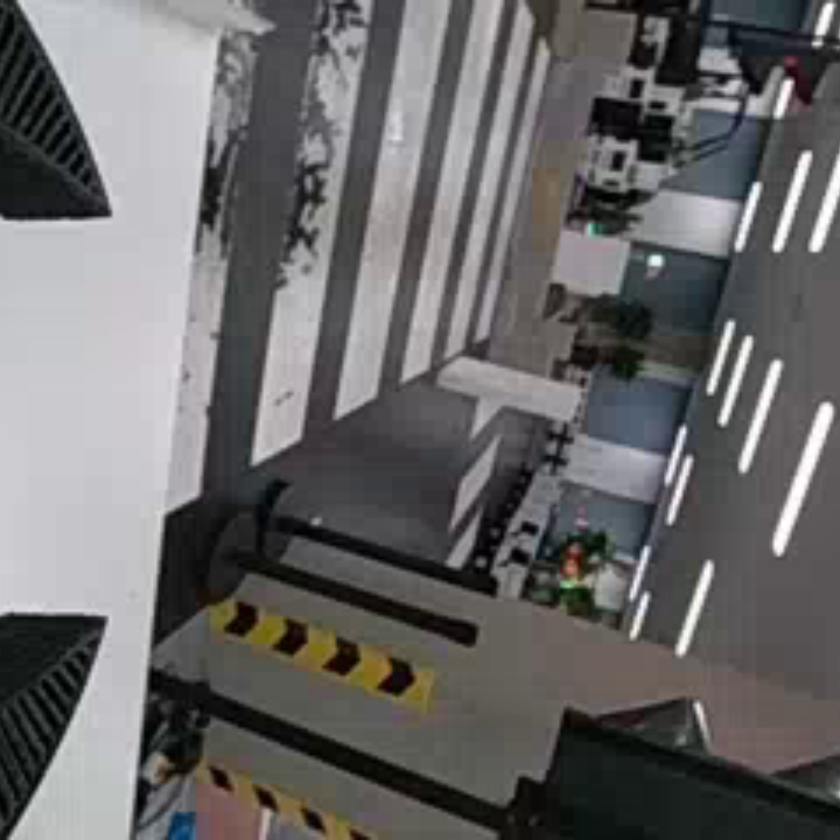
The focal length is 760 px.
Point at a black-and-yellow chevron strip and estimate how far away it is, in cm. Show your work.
Pixel: (309, 645)
Opposite edges: (212, 609), (431, 692)
Apparent size = √((431 − 212)² + (692 − 609)²) = 234 px
Actual size ≈ 78.7 cm
Distance = focal length × actual size / apparent size = 760 × 78.7 / 234 = 255.6 cm
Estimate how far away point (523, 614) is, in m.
2.963
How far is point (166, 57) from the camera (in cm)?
50.9
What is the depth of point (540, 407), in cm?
498.4
